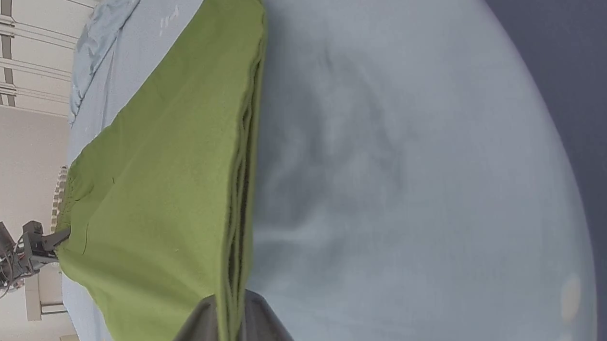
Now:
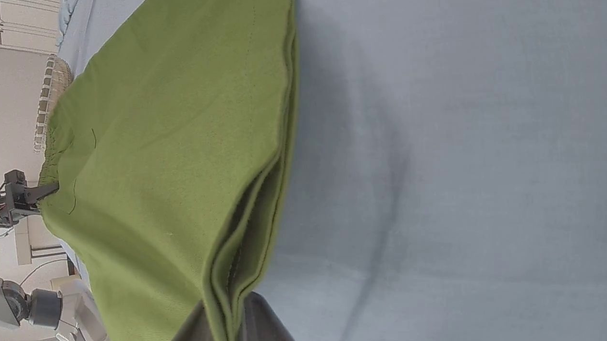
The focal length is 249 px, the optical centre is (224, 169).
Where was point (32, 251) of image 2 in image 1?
[41, 308]
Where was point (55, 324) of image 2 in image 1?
out of view
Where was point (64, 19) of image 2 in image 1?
[75, 102]
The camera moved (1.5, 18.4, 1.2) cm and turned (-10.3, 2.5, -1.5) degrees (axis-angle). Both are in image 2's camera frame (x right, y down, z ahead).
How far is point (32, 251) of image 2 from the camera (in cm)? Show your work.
In image 1: (41, 308)
Lens distortion: too large to triangulate
Estimated depth ≈ 277.2 cm
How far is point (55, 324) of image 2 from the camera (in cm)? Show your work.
In image 1: out of view, so can't triangulate
Estimated depth ≈ 41.5 cm
